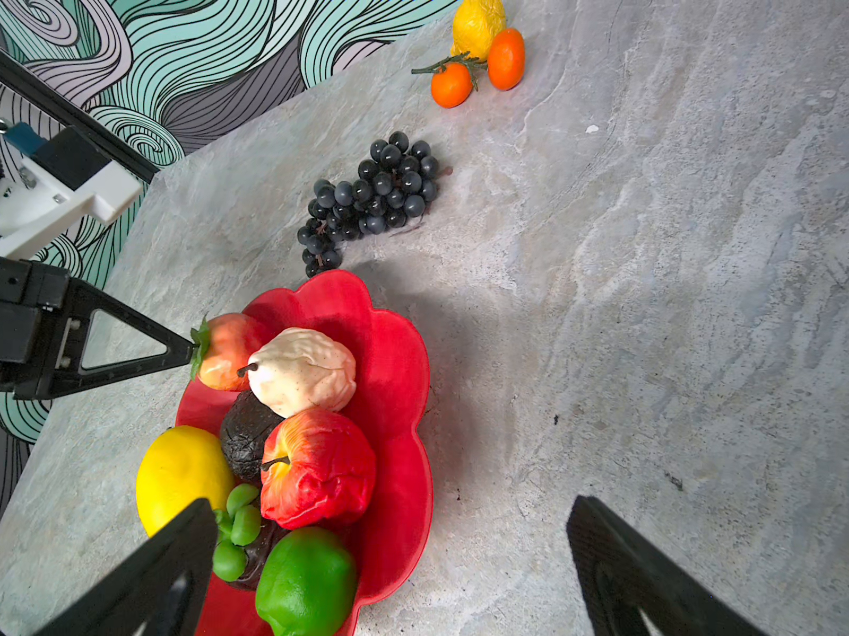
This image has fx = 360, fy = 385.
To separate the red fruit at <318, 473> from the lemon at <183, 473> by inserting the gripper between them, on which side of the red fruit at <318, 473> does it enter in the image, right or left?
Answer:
left
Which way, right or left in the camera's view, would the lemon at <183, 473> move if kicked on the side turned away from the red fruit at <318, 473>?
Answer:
right
